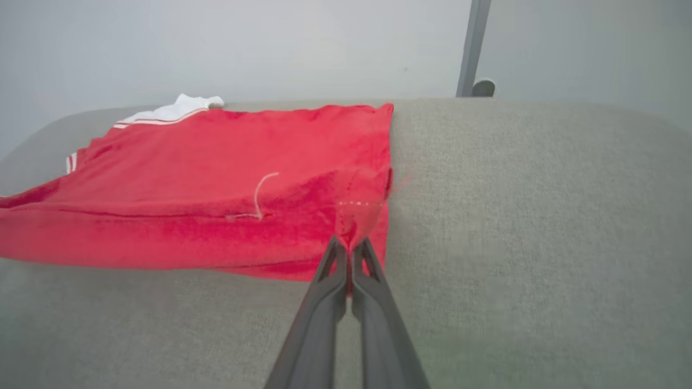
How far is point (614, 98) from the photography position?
507mm

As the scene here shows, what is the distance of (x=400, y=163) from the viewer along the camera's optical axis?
276 mm

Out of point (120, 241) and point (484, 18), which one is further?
point (484, 18)

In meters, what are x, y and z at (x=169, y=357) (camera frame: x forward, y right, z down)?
(0.200, -0.135, 0.125)

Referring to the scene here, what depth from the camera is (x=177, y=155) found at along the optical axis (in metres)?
0.33

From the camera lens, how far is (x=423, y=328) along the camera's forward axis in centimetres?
18.4

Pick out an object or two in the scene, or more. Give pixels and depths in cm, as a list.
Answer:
- pale wall (270, 47): 50.5 cm

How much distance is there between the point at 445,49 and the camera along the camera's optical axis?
461 mm

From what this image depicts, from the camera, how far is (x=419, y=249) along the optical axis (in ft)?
0.71

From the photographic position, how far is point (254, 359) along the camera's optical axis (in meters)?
0.19

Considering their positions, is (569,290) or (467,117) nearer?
(569,290)

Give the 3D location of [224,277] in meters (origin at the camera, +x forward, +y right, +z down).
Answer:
(0.227, -0.104, 0.071)

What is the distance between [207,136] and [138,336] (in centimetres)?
23.7

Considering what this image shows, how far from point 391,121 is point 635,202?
0.24 m

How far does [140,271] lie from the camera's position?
0.800 feet

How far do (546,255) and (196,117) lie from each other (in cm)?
44.9

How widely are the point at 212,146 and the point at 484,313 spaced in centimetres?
33.2

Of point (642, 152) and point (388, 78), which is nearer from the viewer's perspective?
point (642, 152)
